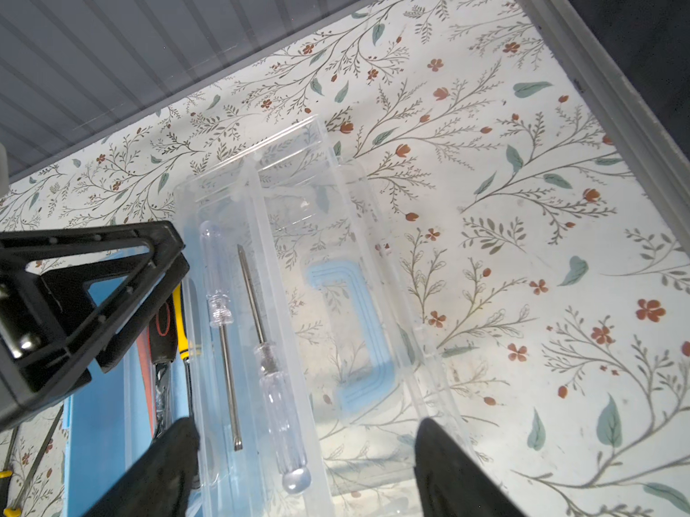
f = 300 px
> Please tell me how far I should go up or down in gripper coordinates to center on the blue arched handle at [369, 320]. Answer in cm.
9 down
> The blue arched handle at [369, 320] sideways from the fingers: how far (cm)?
6 right
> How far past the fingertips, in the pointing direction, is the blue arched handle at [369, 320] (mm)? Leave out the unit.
170
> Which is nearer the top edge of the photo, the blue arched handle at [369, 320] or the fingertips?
the blue arched handle at [369, 320]
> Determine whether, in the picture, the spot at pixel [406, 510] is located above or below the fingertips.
below
